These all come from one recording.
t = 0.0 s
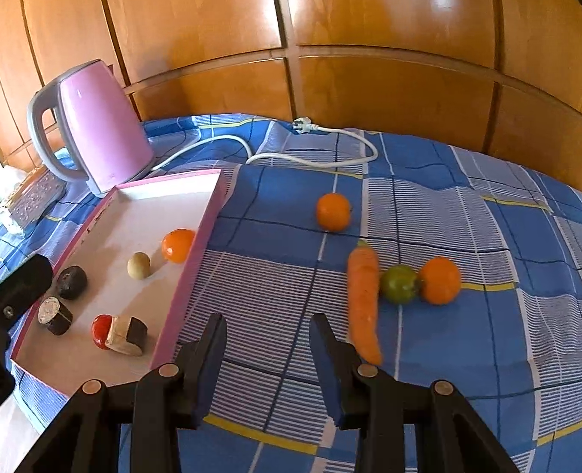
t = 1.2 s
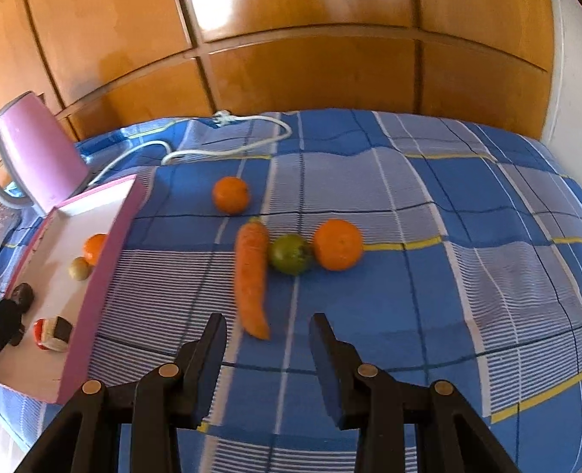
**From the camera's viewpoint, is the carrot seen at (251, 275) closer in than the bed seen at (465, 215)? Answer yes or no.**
Yes.

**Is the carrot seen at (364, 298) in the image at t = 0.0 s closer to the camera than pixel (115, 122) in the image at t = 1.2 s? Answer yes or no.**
Yes.

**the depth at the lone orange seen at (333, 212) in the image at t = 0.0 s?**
Approx. 25.6 centimetres.

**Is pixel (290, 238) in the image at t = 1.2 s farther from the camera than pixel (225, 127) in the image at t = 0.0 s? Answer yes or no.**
No.

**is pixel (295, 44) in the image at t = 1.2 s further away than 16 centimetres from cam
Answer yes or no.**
Yes.

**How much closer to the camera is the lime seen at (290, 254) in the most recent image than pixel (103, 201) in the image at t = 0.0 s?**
11.9 centimetres.

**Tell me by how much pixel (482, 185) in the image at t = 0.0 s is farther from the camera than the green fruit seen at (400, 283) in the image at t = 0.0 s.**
Approx. 12.4 centimetres.

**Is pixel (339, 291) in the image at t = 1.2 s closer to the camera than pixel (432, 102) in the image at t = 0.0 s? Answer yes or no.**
Yes.

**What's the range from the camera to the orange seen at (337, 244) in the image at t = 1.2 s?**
Approx. 19.2 centimetres.

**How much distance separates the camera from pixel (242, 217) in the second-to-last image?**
Approx. 29.7 centimetres.

